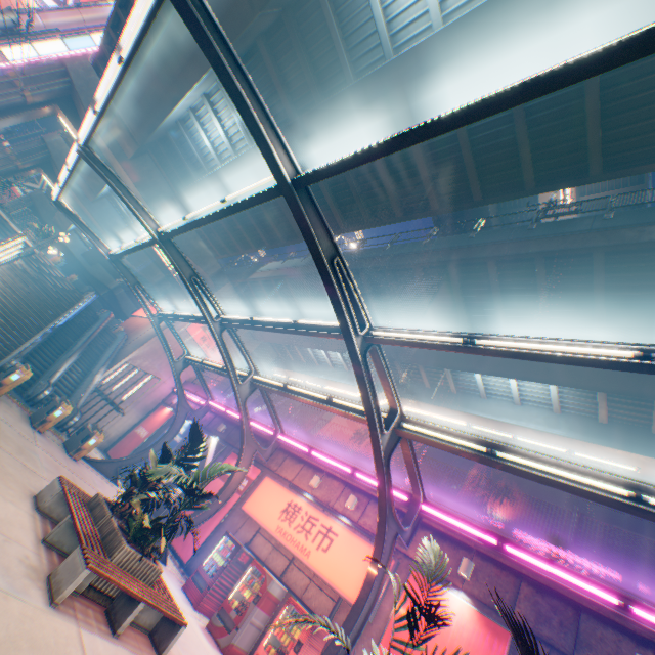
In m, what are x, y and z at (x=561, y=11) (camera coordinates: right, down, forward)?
(5.31, -7.16, 7.43)

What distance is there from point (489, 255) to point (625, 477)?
466 inches

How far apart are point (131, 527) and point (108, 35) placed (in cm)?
2566

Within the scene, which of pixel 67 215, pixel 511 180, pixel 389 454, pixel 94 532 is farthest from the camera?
pixel 67 215

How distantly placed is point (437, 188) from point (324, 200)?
6149 millimetres

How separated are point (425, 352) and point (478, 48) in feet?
40.9

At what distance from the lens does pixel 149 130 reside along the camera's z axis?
19.7 metres

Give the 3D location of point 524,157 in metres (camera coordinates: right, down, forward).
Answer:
(6.44, -5.57, 10.70)

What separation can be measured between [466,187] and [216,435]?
17.6m

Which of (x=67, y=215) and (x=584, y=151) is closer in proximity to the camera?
(x=584, y=151)

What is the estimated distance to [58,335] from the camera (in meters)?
21.5

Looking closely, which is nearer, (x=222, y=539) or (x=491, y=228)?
(x=222, y=539)

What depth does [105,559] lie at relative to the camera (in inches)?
234

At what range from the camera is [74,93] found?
70.4 feet

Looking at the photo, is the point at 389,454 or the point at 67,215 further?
the point at 67,215

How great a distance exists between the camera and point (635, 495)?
554cm

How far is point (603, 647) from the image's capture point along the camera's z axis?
6918 millimetres

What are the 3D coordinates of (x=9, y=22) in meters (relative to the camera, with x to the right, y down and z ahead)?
(-19.41, -18.66, 20.00)

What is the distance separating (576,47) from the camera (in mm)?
7629

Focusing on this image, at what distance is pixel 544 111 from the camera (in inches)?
390

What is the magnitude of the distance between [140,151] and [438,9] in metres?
20.7

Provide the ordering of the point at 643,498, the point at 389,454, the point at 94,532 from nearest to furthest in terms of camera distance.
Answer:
the point at 643,498, the point at 94,532, the point at 389,454

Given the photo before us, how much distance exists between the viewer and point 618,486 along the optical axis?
5.73 metres
